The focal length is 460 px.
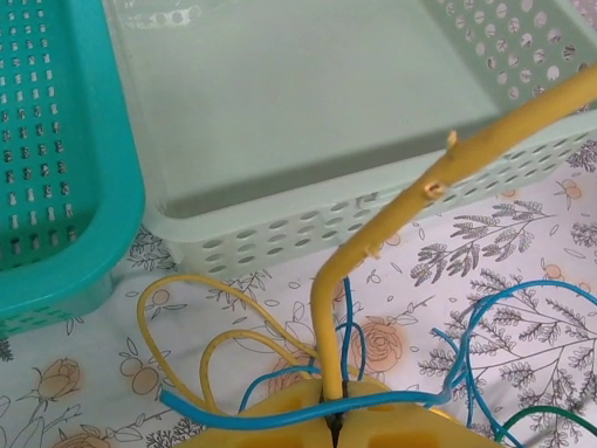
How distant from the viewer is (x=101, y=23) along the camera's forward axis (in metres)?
0.183

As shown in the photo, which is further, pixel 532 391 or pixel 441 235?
pixel 441 235

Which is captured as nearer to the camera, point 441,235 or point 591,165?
point 441,235

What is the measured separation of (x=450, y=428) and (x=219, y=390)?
169 mm

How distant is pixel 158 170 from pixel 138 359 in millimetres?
109

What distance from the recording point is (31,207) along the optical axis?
0.256 meters

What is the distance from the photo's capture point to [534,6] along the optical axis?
0.271 metres

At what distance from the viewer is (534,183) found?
29.3 centimetres

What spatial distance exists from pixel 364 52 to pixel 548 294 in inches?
8.32

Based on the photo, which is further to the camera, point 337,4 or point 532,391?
point 337,4

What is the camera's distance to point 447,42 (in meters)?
0.351

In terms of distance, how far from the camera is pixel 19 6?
333 millimetres

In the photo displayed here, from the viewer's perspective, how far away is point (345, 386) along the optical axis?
8.6 centimetres

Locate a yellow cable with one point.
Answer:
[498,137]

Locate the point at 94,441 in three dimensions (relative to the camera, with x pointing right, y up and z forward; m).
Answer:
(-0.091, -0.097, 0.204)

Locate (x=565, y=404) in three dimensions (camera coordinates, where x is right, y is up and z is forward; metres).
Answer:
(0.139, -0.094, 0.224)

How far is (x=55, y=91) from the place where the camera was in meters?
0.298
